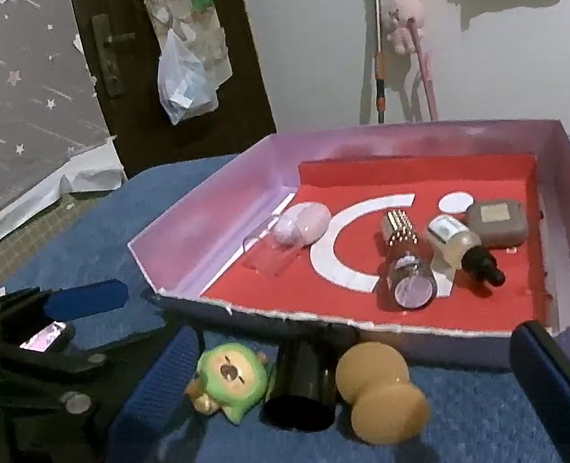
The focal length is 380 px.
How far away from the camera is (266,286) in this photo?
0.986ft

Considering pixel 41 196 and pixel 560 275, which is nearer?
pixel 560 275

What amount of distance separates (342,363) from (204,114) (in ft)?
4.24

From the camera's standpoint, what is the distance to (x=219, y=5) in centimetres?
130.4

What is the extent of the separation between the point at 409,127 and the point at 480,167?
79 millimetres

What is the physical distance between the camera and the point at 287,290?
290mm

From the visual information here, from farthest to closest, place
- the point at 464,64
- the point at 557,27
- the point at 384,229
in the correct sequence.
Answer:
the point at 464,64
the point at 557,27
the point at 384,229

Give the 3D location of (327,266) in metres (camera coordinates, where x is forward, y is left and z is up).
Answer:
(0.302, -0.034, -0.028)

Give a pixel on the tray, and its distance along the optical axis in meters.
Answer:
(190, 232), 0.338 meters

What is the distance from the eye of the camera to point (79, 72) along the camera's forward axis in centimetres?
84.6

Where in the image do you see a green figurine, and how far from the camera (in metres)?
[231, 381], 0.193 metres

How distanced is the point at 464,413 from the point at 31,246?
96.1 cm

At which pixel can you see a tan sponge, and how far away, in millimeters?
[380, 389], 158 millimeters

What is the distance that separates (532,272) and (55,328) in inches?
16.25

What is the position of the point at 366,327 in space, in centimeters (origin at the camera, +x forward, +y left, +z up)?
(18.3, -4.0, -4.9)

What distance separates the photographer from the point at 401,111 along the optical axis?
4.484ft

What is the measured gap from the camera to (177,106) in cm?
111.9

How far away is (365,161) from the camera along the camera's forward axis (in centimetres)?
37.9

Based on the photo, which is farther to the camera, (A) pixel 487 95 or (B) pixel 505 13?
(A) pixel 487 95

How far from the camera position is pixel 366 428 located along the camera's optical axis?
158 millimetres

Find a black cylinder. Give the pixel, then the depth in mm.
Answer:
[302, 383], 173 mm
